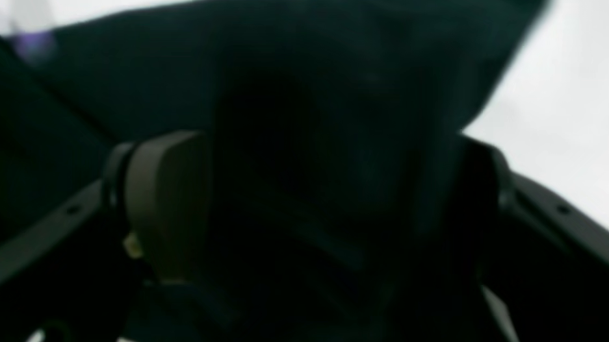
What's the camera's distance to the surface at (383,8)? Give it in cm.
=> 10.1
Does the gap between the lens and the surface at (489,44) exceed 13 centimetres? (Y/N)
=> N
Where along the depth axis is the surface at (491,78), counting from the camera? Give it in cm.
=> 9.6
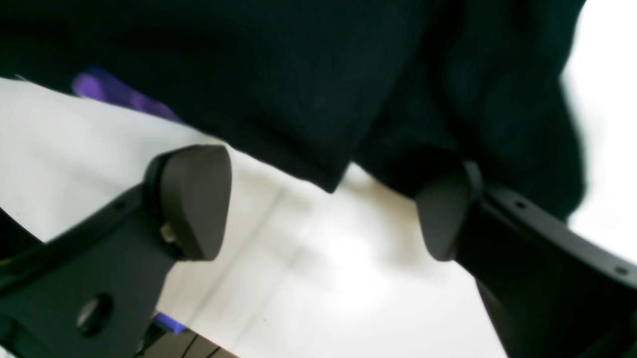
What's the camera's distance to the surface at (351,90)? Give it in cm.
=> 11.5
Does the gap between the lens and the surface at (340,271) exceed 8 centimetres? (Y/N)
=> Y
Where along the depth axis is the surface at (323,132), counting from the camera? Give it in cm.
=> 11.8
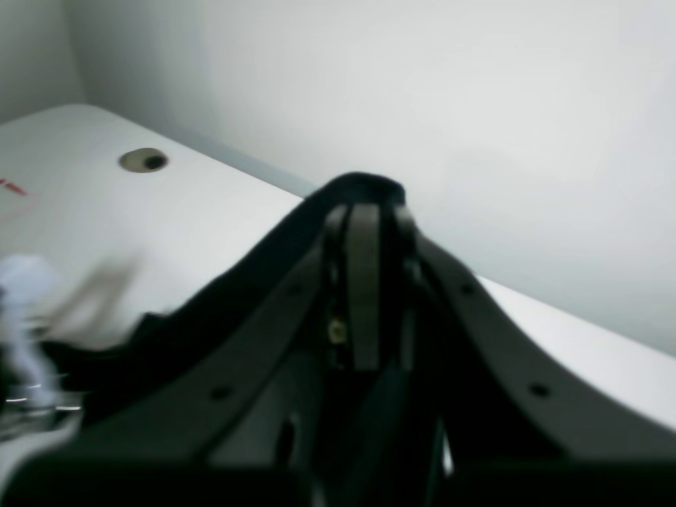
What's the camera's distance to the surface at (526,179)? Give it in cm.
=> 52.9
Does the gap between the lens and the surface at (91,257) exceed 30 centimetres? (Y/N)
=> Y
Where along the depth axis is the surface at (64,24), counting from the camera? Give it in cm.
=> 81.6
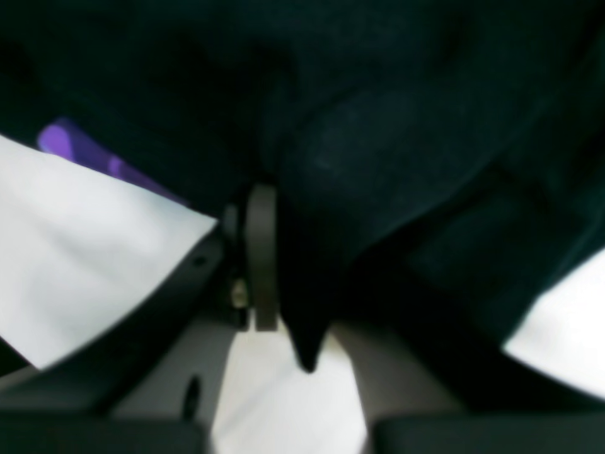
What's the camera's distance to the surface at (341,390)? Give it in cm.
=> 14.0
Does the gap between the lens and the surface at (564,313) exceed 30 centimetres? (Y/N)
=> N
Where along the depth axis is the surface at (503,181), counting from the camera? Give it in cm.
=> 11.6
